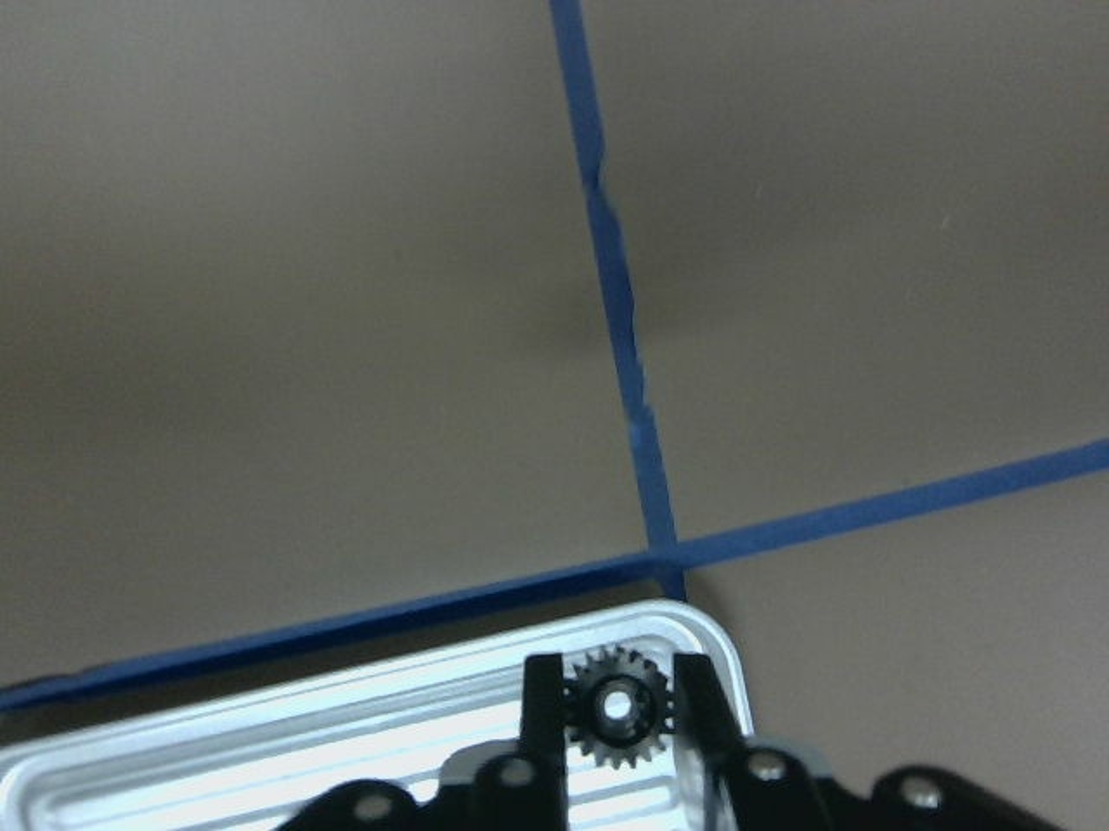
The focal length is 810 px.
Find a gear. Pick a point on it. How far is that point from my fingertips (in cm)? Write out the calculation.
Where the fingertips would meet: at (617, 705), depth ≈ 16.0 cm
Gear: at (617, 696), depth ≈ 16.2 cm
Ahead = object depth - fingertip depth = 16.2 - 16.0 = 0.2 cm
Right of the fingertips ≈ 0.0 cm
Down from the fingertips ≈ -0.1 cm
Total distance = sqrt(ahead^2 + right^2 + down^2) = sqrt(0.2^2 + 0.0^2 + (-0.1)^2) = 0.2 cm
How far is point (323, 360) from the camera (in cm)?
29.0
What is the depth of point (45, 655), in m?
0.288
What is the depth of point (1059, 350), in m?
0.301
